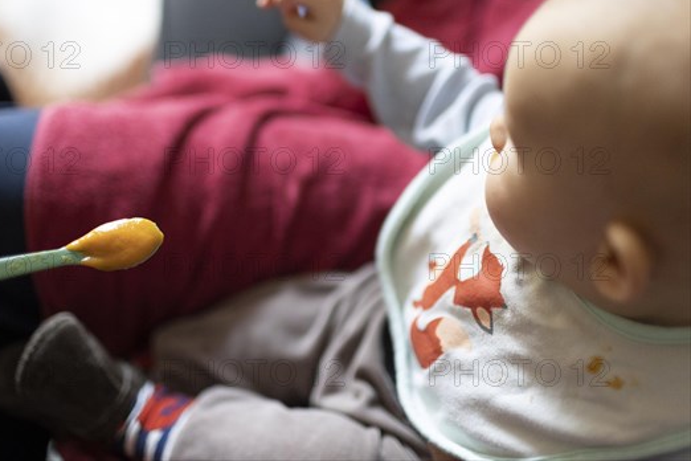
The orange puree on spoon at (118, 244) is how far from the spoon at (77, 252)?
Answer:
1.6 cm
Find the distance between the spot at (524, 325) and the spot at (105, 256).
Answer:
17.8 cm
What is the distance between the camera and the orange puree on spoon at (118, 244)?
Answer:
42.9 cm
